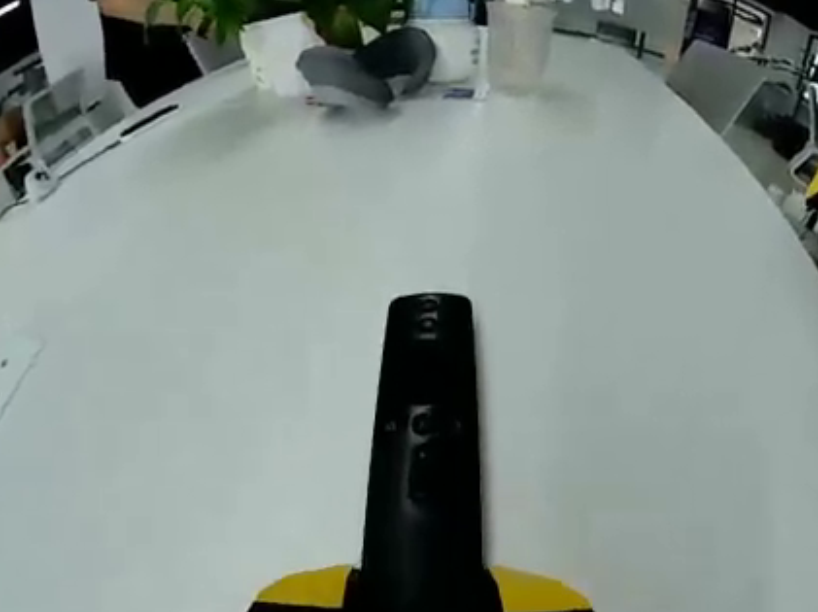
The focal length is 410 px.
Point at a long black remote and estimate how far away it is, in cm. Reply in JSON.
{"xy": [420, 583], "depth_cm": 10.1}
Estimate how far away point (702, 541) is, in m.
0.122
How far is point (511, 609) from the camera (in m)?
0.083
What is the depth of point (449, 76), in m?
0.428
